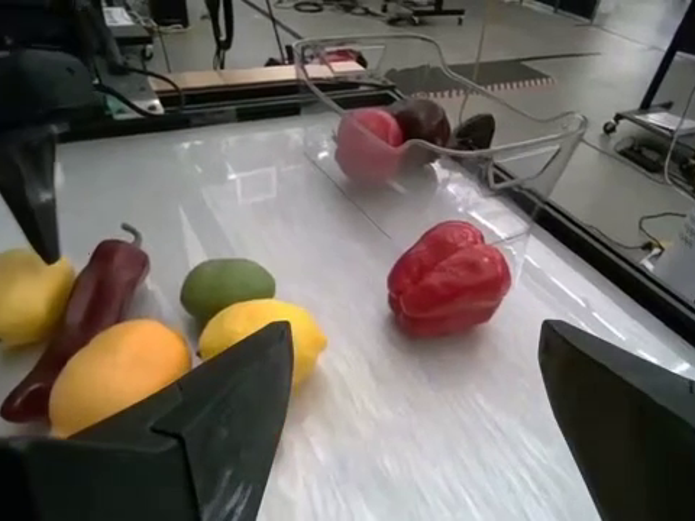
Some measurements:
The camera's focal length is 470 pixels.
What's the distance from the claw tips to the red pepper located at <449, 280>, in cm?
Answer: 18.9 cm
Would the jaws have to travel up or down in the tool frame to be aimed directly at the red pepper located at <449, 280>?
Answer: down
